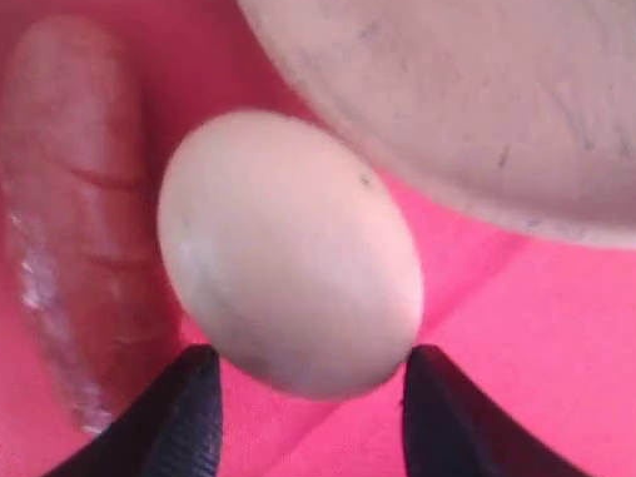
the egg located at (288, 257)–pixel (82, 406) distance ... 63 mm.
sensor-to-sausage located at (68, 244) distance ... 118 mm.
sensor-to-egg located at (288, 257) distance ... 99 mm.
the plate located at (500, 82) camera depth ... 116 mm.
depth reading for pixel (254, 398) ... 141 mm.
pixel (127, 332) behind pixel (312, 336) (depth) ... 22 mm.
the plate located at (500, 82) → the sausage located at (68, 244) length ... 88 mm.
sensor-to-pixel (614, 368) distance ... 129 mm.
